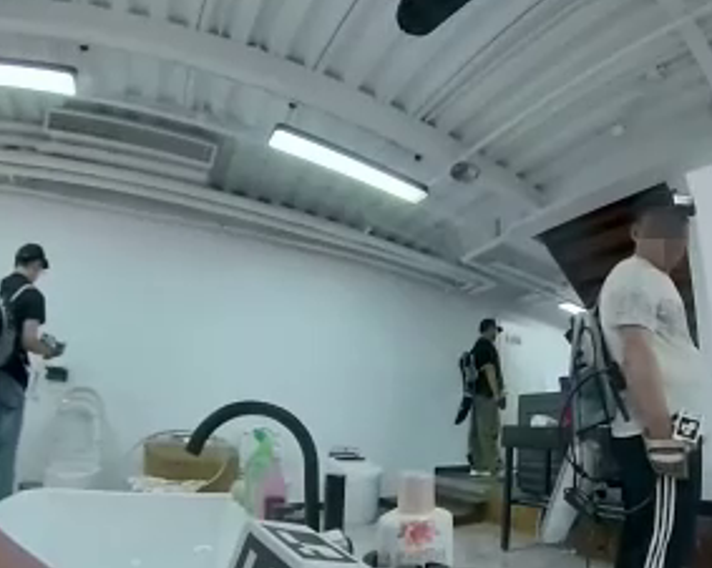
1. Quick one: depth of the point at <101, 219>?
328.5 centimeters from the camera.
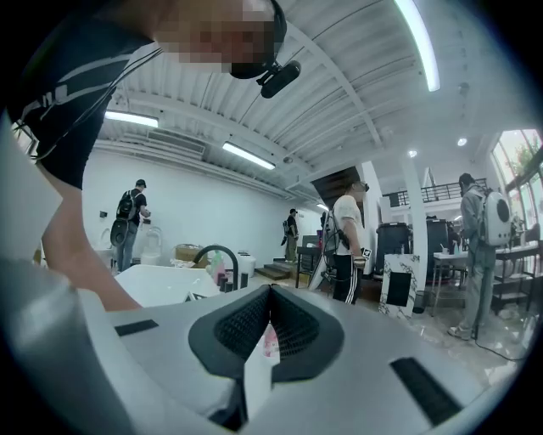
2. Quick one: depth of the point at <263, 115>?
180.7 centimeters from the camera.
